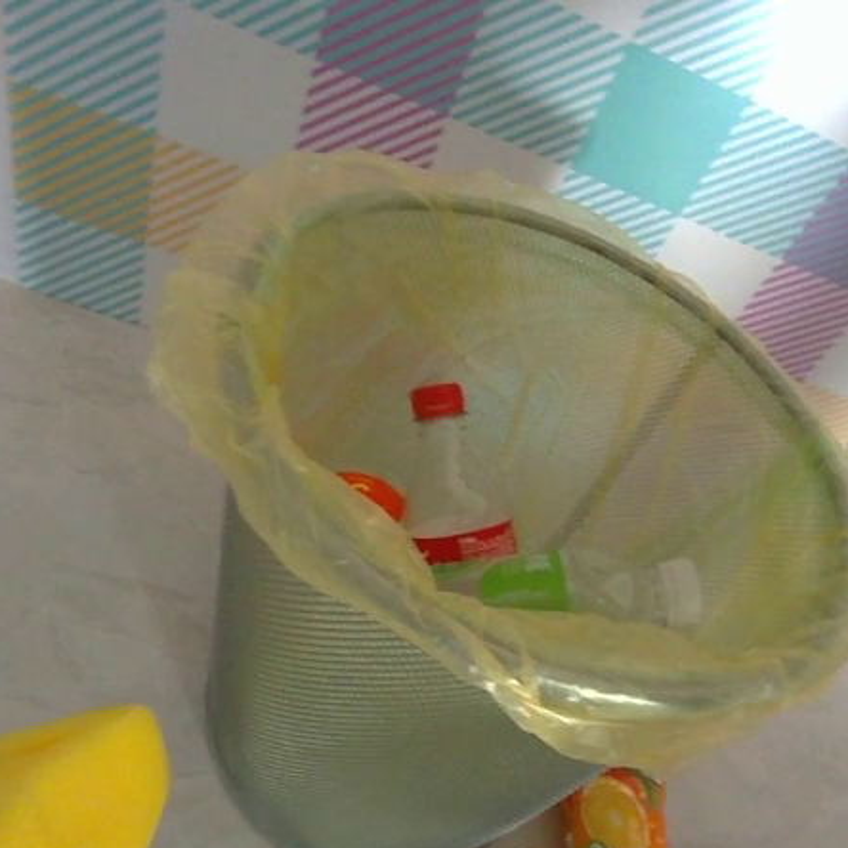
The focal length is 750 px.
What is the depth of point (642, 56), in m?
0.46
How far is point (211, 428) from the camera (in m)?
0.22
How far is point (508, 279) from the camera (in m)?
0.40
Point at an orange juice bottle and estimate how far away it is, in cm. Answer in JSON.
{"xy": [614, 816], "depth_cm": 42.5}
